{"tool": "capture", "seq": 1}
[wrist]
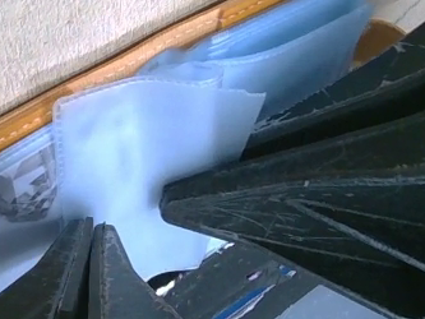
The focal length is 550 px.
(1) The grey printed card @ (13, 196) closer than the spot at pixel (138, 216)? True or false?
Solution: True
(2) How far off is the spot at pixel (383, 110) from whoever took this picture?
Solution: ~147mm
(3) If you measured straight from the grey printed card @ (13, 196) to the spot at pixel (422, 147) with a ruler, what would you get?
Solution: ~93mm
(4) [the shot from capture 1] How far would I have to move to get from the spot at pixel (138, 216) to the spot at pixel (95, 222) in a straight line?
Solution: ~15mm
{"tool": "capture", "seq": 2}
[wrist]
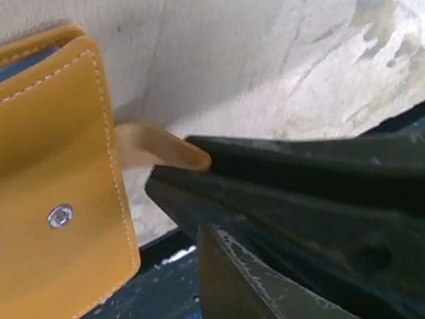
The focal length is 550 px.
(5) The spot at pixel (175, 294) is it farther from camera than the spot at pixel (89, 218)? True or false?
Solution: True
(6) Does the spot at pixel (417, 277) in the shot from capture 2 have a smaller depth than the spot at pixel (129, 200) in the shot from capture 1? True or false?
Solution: True
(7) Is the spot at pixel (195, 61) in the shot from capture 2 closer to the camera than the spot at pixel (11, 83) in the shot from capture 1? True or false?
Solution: False
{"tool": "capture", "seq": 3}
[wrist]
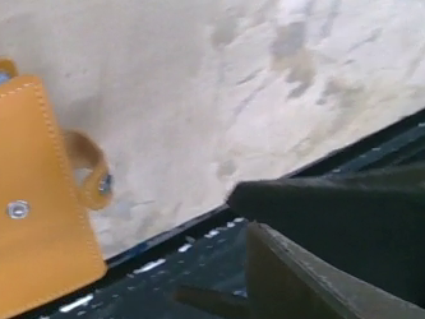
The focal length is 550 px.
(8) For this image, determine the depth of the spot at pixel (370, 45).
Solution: ~344mm
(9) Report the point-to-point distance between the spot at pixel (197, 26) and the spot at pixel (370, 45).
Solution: ~132mm
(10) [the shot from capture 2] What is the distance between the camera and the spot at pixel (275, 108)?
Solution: ~243mm
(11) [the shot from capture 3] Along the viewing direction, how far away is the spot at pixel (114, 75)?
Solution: ~241mm
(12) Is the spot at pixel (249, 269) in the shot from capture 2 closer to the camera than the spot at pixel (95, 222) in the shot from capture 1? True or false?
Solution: True
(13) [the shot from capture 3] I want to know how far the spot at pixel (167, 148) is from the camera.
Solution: ~280mm
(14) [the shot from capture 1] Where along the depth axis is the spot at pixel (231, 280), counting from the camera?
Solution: ~265mm
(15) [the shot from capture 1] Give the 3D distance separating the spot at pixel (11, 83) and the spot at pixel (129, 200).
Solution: ~53mm
